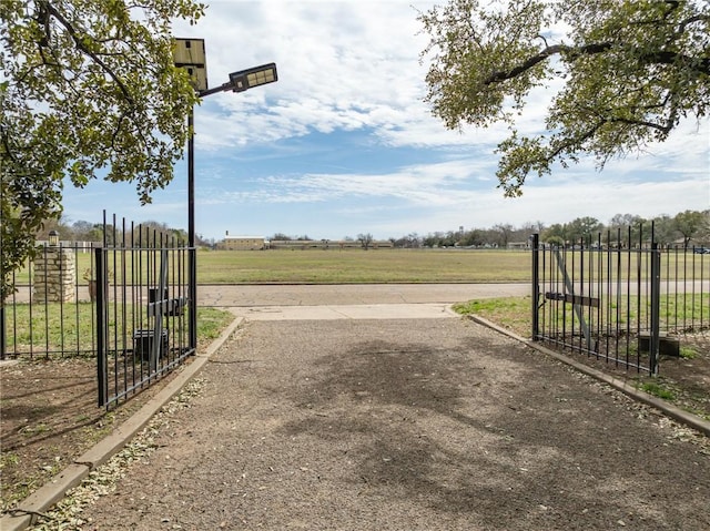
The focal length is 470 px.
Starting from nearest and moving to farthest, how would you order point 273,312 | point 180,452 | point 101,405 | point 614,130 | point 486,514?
point 486,514 → point 180,452 → point 101,405 → point 614,130 → point 273,312

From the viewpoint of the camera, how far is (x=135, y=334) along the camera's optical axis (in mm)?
6676

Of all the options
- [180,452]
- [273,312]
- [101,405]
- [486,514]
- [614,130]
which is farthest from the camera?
[273,312]

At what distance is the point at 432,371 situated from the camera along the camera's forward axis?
656 cm

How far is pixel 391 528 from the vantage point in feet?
9.41

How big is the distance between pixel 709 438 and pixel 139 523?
4691mm

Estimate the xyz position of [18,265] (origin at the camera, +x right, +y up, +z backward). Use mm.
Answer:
(-2553, 0, -3584)

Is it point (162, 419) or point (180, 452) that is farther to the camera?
point (162, 419)

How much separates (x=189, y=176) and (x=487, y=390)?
210 inches

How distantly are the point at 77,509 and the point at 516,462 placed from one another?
124 inches

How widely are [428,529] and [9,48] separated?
5.60 meters

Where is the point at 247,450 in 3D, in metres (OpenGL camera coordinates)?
(-0.90, -1.56, -3.99)

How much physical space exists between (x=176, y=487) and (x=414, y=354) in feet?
15.7

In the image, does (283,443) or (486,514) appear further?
(283,443)

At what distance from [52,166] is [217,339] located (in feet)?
18.7

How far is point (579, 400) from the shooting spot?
5.35 m

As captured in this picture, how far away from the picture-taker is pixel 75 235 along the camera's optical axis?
26.6 metres

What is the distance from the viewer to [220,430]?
14.6 feet

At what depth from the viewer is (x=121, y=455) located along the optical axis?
3.90 meters

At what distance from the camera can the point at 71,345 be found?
8.02 metres

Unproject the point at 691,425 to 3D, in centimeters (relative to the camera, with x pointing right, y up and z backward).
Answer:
(319, -152, -448)

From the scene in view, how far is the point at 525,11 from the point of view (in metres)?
8.91
